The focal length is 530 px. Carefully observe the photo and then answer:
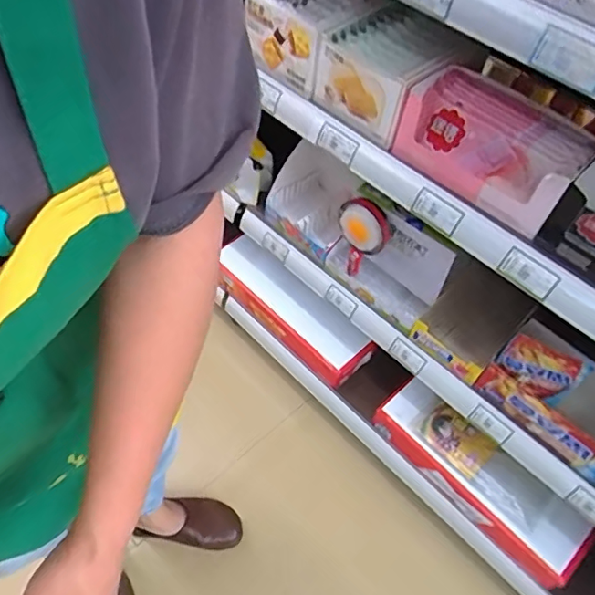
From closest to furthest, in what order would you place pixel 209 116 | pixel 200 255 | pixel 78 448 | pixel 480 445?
pixel 209 116
pixel 200 255
pixel 78 448
pixel 480 445

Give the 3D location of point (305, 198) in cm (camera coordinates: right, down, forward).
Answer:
(1.5, -19.3, 104.0)

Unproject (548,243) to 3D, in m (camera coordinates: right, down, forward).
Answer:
(0.279, -0.060, 0.598)

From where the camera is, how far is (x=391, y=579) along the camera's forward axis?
1.054 m

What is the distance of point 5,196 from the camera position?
0.579 ft

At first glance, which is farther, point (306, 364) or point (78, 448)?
point (306, 364)

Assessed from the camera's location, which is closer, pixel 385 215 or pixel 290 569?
pixel 385 215

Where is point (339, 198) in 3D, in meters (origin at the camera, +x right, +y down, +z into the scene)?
(0.078, -0.186, 1.004)

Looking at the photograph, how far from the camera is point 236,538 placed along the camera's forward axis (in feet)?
3.306

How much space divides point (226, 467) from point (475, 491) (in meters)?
0.530

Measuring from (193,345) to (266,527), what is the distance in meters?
0.922

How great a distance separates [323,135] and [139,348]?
503 millimetres

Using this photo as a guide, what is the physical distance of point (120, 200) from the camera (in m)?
0.207

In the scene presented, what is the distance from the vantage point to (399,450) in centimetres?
99.2

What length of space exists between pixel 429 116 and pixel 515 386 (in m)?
0.396

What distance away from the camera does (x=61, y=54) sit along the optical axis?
0.163 meters

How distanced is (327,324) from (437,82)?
1.760ft

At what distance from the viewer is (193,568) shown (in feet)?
3.402

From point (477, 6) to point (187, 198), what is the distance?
386 mm

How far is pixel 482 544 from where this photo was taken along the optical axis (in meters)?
0.929

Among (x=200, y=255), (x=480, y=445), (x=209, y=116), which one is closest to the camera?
(x=209, y=116)

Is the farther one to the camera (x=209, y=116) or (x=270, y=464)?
(x=270, y=464)

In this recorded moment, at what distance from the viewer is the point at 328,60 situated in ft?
2.155
